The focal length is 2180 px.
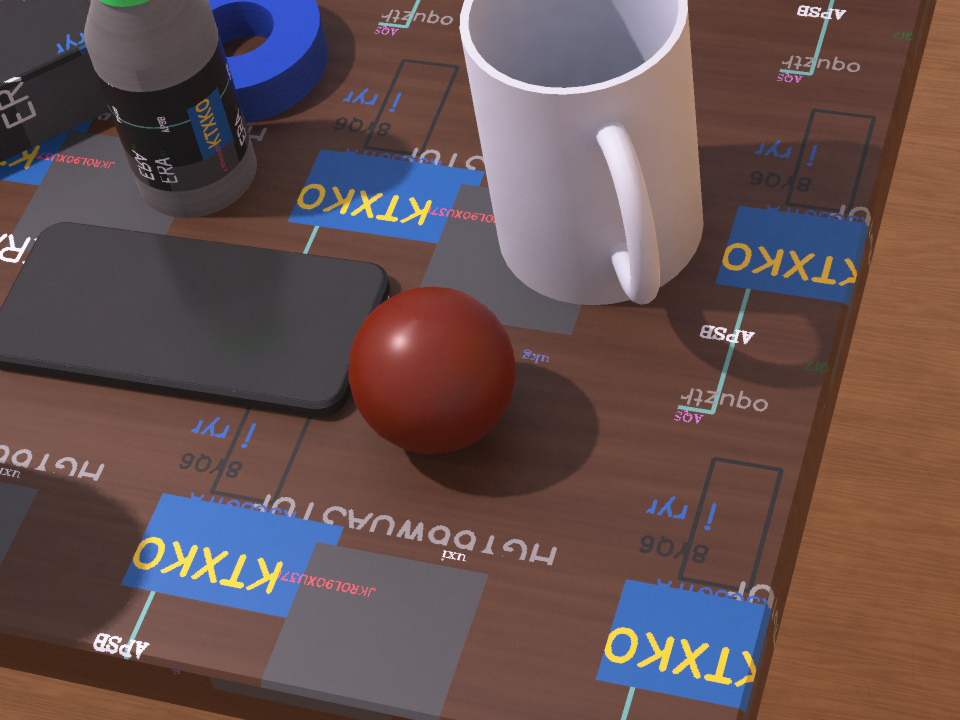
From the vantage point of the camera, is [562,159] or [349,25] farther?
[349,25]

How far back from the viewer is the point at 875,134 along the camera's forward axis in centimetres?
82.0

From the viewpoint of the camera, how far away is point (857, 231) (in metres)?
0.79

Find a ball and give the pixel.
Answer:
(431, 370)

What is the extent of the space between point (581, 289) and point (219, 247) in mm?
139

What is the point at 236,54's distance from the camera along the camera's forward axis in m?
0.89

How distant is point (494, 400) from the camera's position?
0.72 metres

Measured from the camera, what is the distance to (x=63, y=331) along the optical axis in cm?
80.0

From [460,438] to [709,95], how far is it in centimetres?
19.8

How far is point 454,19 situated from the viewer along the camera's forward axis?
0.89 meters

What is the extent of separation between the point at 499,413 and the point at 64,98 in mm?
248

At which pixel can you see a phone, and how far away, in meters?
(189, 317), 0.796 meters

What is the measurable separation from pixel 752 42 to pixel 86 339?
0.28 m

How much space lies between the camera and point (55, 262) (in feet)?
2.70

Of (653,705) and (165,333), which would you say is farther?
(165,333)

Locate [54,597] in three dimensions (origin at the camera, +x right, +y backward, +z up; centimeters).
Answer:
(-14.4, -73.7, -8.0)

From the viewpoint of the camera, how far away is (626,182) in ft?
2.30

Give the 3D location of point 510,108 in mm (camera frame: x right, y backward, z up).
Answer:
(10, -718, 83)

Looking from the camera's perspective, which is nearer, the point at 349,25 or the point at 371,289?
the point at 371,289
